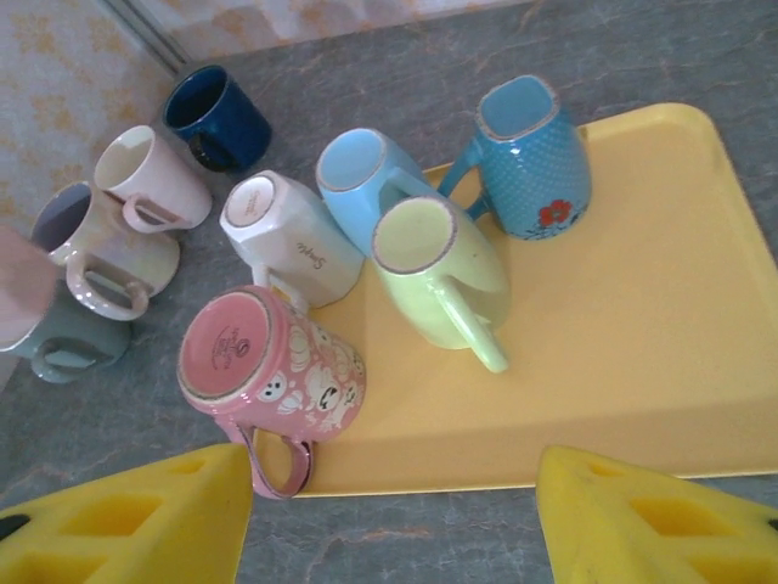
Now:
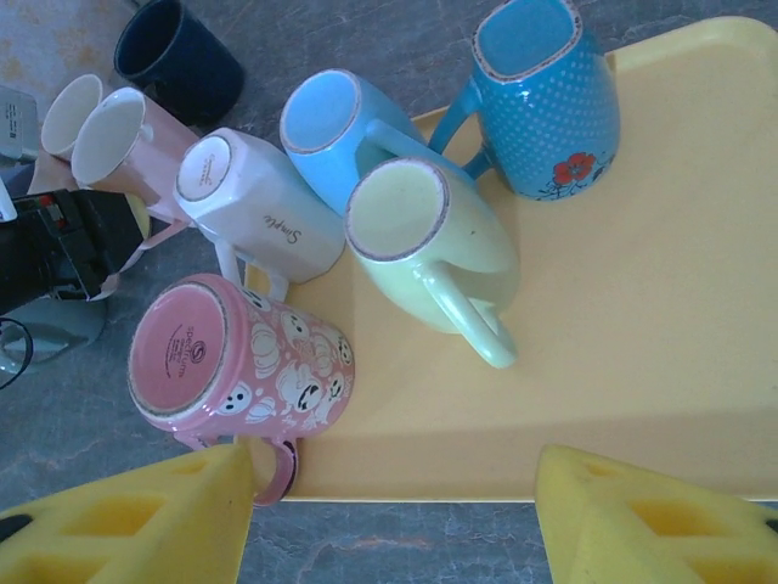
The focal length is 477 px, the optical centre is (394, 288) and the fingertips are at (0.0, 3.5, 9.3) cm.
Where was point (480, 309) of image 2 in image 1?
[481, 321]
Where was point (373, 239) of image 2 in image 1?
[395, 257]
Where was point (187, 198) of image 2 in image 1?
[234, 225]
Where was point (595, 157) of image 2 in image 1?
[571, 204]
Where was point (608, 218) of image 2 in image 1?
[583, 254]
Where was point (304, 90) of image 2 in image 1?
[339, 141]
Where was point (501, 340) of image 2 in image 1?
[497, 349]
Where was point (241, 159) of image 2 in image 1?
[283, 195]
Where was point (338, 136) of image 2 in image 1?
[366, 179]
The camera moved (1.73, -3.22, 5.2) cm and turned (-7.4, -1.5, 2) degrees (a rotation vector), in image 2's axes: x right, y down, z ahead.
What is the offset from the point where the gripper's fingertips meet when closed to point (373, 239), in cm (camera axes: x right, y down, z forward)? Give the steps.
Match in image 1: (395, 257)
Lens distortion: small
With the camera's turn undone = (395, 257) rotated by (7.4, 1.5, -2) degrees = (405, 194)
Parallax in y = 194 - 239 = -45 px
Pixels from centre = 194 - 288 = -94 px
Depth = (focal length * move down - pixels from centre * move ahead) / parallax = (477 * (-3.22) - (-94) * 5.2) / (-45) = (-1535.94 - (-488.8)) / (-45) = -1047.14 / (-45) = 23.3 cm
Right of the camera = (x - centre x) * depth / focal length = (373 - 394) * 23.3 / 477 = -1.0 cm
Down from the camera = (y - centre y) * depth / focal length = (239 - 288) * 23.3 / 477 = -2.4 cm
Offset = (right, down, depth) - fingertips = (-1.0, -2.4, 23.3) - (0.0, 3.5, 9.3) = (-1.0, -5.9, 14.0) cm
Would closing now pinch that exact spot? no
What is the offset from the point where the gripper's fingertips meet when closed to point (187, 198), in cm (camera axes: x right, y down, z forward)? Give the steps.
Match in image 1: (234, 225)
Lens distortion: small
With the camera's turn undone = (234, 225) rotated by (7.4, 1.5, -2) degrees = (241, 167)
Parallax in x = 241 - 187 = 54 px
Pixels from centre = 241 - 394 = -153 px
Depth = (focal length * move right - pixels from centre * move ahead) / parallax = (477 * 1.73 - (-153) * 5.2) / 54 = (825.21 - (-795.6)) / 54 = 1620.81 / 54 = 30.0 cm
Right of the camera = (x - centre x) * depth / focal length = (187 - 394) * 30.0 / 477 = -13.0 cm
Down from the camera = (y - centre y) * depth / focal length = (198 - 288) * 30.0 / 477 = -5.7 cm
Offset = (right, down, depth) - fingertips = (-13.0, -5.7, 30.0) - (0.0, 3.5, 9.3) = (-13.0, -9.2, 20.7) cm
Would closing now pinch that exact spot? no
